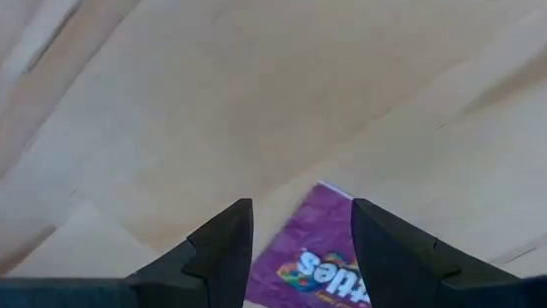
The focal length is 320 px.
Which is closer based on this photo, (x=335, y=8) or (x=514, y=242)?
(x=335, y=8)

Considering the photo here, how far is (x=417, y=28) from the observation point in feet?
0.321

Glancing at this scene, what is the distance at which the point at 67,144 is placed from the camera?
0.118 metres

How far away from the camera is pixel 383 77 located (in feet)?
0.344

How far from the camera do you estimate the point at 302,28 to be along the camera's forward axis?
9.8 centimetres

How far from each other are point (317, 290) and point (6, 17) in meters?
0.156

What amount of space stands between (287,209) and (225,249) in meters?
0.064

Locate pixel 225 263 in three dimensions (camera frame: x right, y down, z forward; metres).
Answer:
(-0.010, 0.023, 0.067)

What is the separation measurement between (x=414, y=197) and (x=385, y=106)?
0.043 metres

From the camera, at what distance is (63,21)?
9.8 cm

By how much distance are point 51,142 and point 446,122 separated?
14.3cm

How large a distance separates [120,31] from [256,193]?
0.239 ft

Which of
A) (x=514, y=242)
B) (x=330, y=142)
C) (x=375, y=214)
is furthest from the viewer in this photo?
(x=514, y=242)

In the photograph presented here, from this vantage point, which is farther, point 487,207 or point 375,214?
point 487,207

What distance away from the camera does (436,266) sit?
0.061 m

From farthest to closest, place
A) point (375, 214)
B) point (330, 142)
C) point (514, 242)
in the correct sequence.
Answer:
point (514, 242), point (330, 142), point (375, 214)

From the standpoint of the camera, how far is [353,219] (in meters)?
0.102

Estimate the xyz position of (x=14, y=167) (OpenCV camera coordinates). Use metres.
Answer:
(-0.100, 0.005, 0.123)

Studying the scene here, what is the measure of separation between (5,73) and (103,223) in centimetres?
6.5

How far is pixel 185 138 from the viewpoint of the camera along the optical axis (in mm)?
116

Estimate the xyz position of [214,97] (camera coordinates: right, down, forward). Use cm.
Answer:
(-2.0, -1.9, 10.9)

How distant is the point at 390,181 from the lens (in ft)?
0.408

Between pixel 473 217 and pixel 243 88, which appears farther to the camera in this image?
pixel 473 217
